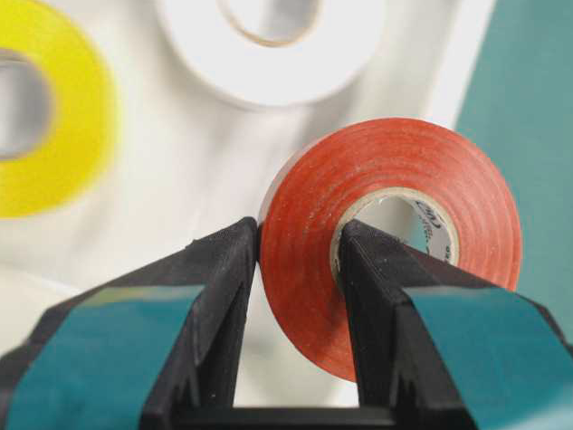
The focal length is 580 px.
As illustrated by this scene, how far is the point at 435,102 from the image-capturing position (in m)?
0.185

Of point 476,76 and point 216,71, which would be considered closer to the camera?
point 216,71

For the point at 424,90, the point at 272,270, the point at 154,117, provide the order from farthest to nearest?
the point at 154,117, the point at 424,90, the point at 272,270

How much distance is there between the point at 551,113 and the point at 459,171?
0.131m

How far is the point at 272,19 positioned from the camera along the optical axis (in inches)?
8.45

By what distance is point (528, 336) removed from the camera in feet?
0.215

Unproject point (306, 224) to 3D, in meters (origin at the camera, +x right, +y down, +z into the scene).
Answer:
(0.004, 0.002, 0.127)

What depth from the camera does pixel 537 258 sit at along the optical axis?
237 millimetres

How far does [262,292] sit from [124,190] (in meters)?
0.064

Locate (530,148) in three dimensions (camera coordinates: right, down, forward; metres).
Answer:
(0.100, -0.027, 0.235)

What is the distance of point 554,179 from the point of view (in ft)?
0.779

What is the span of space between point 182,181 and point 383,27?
9.7 cm

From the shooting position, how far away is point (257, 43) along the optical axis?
197 mm

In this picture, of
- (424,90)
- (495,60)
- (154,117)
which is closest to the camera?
(424,90)

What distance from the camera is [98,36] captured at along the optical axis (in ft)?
0.681

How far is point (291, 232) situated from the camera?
127mm

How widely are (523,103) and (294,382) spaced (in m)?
0.144

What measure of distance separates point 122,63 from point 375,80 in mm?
94

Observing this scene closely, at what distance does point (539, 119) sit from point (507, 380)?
20.2 centimetres

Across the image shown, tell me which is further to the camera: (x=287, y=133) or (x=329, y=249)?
(x=287, y=133)

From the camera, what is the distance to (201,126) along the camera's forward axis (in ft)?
0.703

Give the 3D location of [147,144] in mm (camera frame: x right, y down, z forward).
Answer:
(-51, -26, 212)

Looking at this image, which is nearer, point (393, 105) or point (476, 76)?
point (393, 105)
